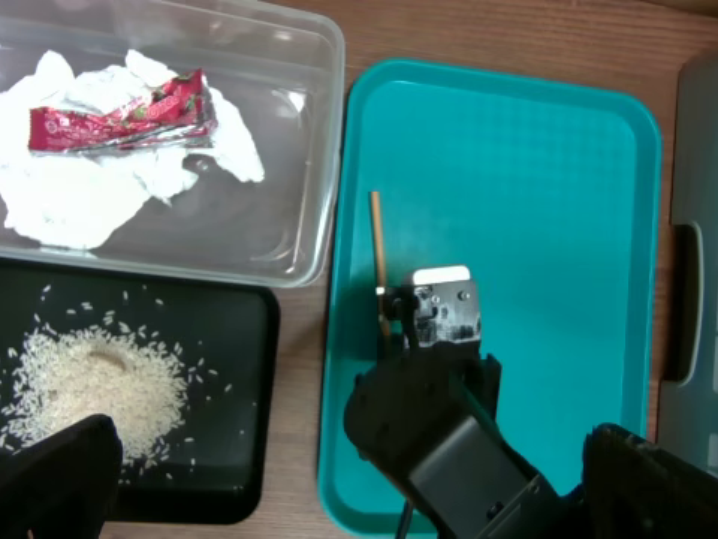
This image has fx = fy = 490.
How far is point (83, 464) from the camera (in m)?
0.083
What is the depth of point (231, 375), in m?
0.407
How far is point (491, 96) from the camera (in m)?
0.453
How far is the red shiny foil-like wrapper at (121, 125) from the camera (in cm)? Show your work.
True size ≈ 13.3 cm
Edges: (28, 147), (210, 105)
Size in pixels = √((210 − 28)² + (147 − 105)²) = 187 px
Depth = focal length × true size / size in pixels = 490 × 13.3 / 187 = 34.9 cm
